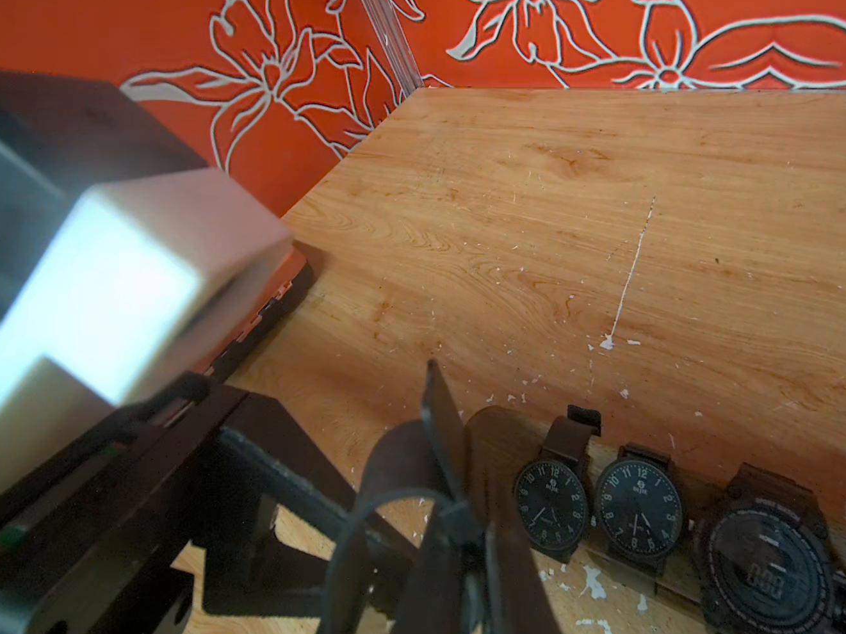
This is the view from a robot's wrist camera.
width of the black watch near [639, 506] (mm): 37
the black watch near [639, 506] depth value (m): 0.197
